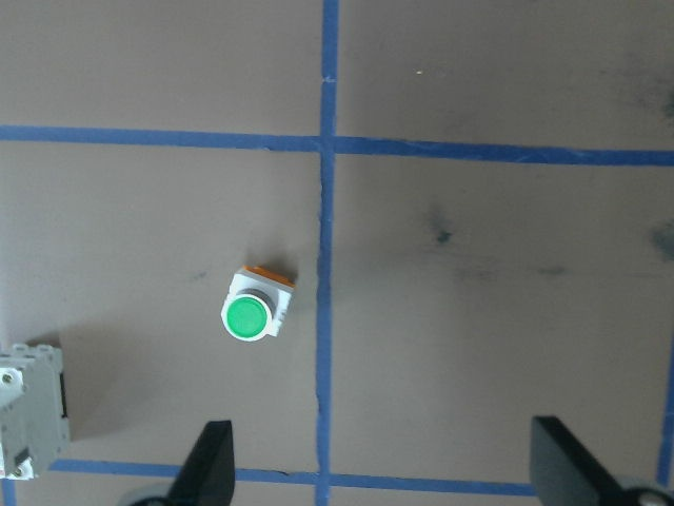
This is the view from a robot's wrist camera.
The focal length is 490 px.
Range to the surface at (472, 177)? I need it in inches. Answer: about 12.6in
Taking 20in as the threshold, is the point near (31, 412) beyond it from the camera? Answer: no
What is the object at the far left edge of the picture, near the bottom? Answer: A pale grey boxy component
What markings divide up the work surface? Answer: Straight blue lines cross it to form a grid.
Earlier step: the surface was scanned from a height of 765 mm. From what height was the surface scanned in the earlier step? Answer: 765 mm
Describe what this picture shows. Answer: A gripper's dark fingers reach over a scuffed greyish-brown surface marked with blue lines, where a small unit with a green button and a pale grey boxy part are lying.
